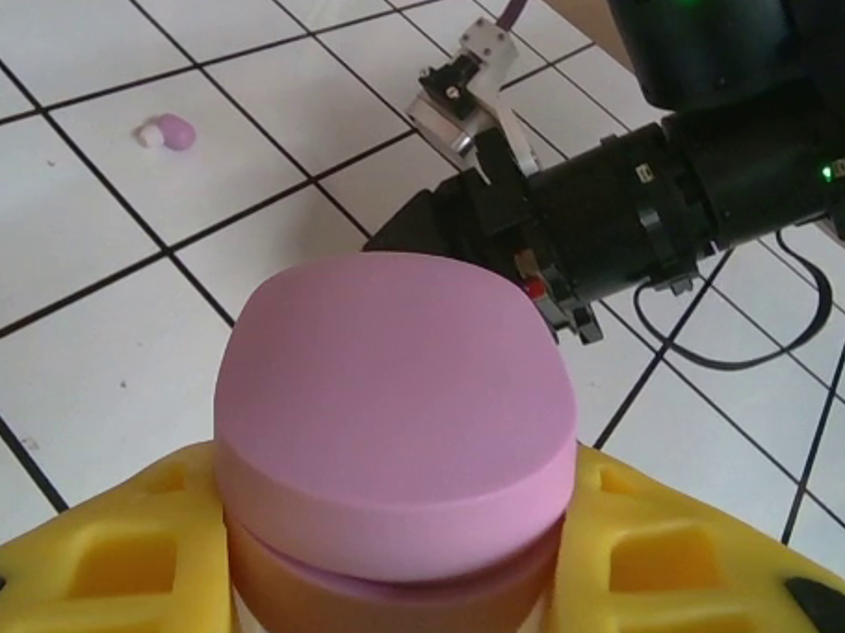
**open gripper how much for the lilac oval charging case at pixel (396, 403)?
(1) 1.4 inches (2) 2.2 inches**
1

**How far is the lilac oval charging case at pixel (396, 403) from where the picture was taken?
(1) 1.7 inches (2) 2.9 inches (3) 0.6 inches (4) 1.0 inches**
2

